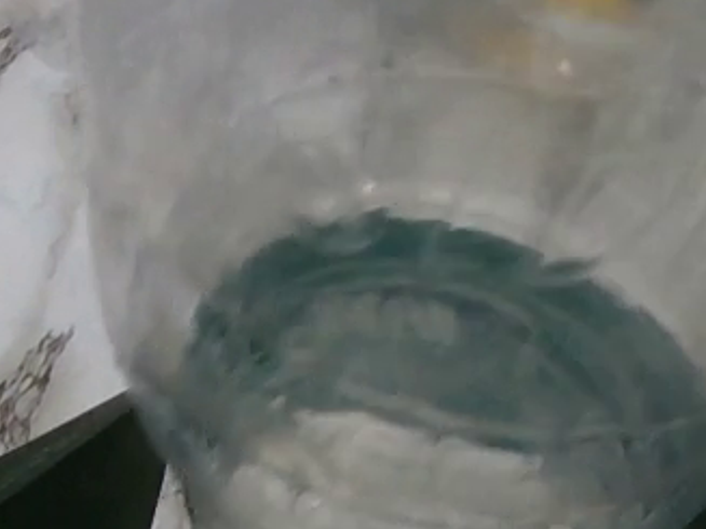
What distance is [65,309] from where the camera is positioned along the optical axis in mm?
403

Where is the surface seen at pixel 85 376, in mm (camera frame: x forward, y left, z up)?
(389, 119, -51)

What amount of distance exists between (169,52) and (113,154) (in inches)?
2.31

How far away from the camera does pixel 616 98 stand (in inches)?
16.92

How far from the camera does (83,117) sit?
1.475ft

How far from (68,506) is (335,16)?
35.5 centimetres

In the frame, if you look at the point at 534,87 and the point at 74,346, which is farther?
the point at 534,87

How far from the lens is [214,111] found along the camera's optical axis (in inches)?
16.86

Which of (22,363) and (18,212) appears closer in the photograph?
(22,363)

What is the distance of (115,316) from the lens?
404 mm

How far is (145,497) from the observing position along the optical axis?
0.473ft

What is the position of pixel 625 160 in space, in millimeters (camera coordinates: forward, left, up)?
(424, -139, 53)

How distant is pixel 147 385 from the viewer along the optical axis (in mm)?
391

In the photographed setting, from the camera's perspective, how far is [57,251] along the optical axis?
0.416 m

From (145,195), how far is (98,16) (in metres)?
0.100

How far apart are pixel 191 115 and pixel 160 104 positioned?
0.058 ft

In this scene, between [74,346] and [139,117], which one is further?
[139,117]
